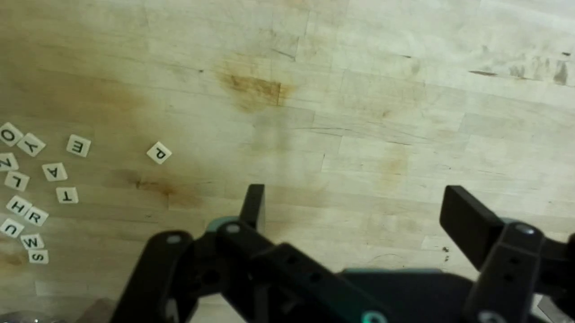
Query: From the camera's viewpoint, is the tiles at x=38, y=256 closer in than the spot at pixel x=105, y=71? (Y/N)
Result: N
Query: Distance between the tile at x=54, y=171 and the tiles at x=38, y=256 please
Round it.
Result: Roughly 0.12 m.
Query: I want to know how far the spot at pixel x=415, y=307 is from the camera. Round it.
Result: 0.08 m or so.
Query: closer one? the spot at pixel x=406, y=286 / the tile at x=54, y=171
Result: The spot at pixel x=406, y=286, by the look of it.
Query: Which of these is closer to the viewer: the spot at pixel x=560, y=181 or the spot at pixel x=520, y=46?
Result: It's the spot at pixel x=520, y=46.
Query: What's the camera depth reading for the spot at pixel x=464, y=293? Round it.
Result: Somewhere near 0.09 m.
